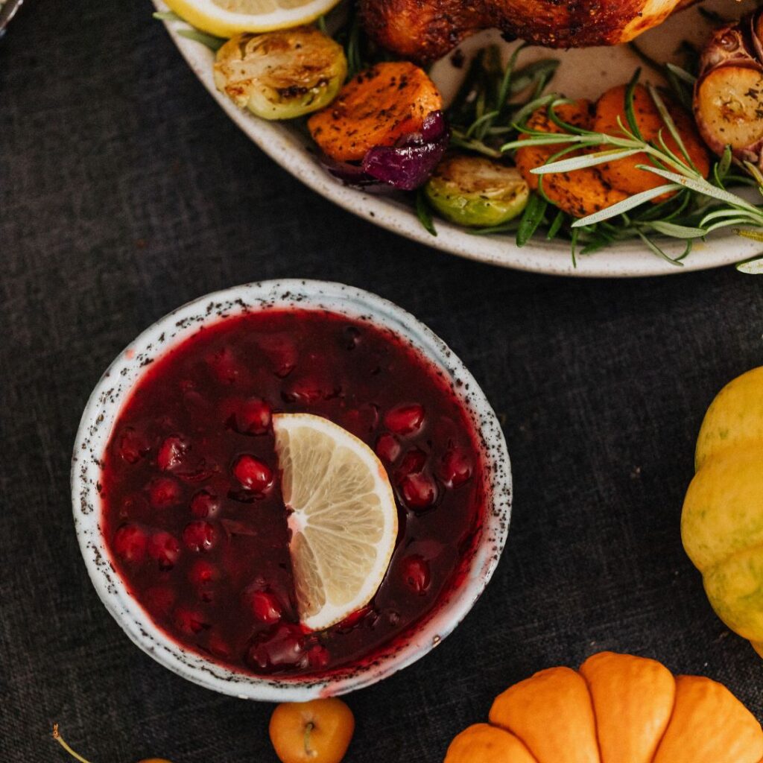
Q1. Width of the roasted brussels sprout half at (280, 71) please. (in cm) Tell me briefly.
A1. 2.4 cm or so.

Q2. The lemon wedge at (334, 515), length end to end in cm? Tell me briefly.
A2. Maybe 5.1 cm.

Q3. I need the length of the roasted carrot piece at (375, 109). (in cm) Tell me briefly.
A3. 3.5 cm, roughly.

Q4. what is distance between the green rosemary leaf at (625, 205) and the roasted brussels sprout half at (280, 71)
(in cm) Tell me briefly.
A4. Approximately 9.9 cm.

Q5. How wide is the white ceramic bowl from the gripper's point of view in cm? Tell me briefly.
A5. 11.3 cm or so.

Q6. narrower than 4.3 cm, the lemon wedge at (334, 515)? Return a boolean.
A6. True

